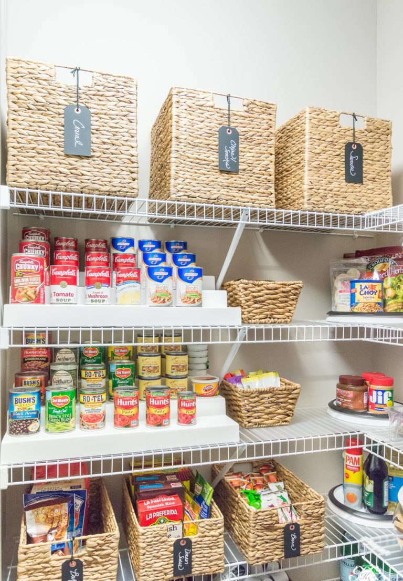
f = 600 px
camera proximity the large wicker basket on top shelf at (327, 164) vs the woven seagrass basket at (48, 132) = The woven seagrass basket.
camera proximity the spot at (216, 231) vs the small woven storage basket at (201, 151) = The small woven storage basket at (201, 151).
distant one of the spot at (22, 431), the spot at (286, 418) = The spot at (286, 418).
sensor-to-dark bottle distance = 6.2ft.
